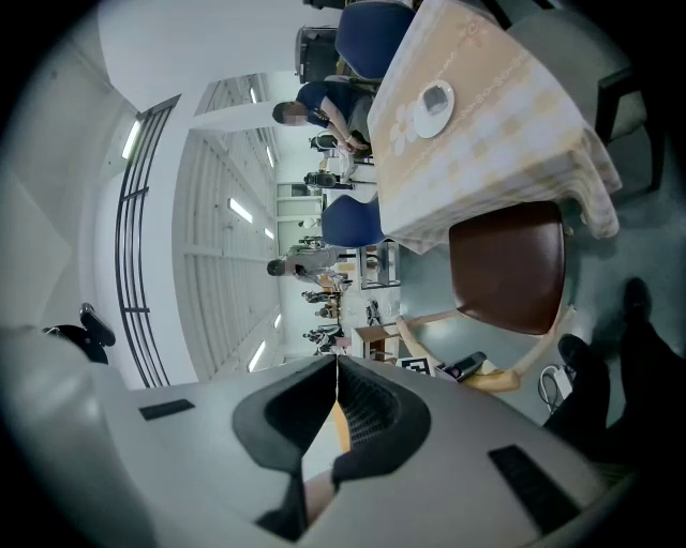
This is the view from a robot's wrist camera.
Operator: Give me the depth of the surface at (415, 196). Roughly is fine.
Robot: 15 inches.
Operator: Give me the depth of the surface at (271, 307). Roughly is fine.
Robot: 208 inches.
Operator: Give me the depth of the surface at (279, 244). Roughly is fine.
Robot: 206 inches.
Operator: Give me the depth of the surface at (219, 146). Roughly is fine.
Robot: 75 inches.
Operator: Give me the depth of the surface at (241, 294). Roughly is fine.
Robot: 135 inches.
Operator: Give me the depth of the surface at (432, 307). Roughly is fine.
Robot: 47 inches.
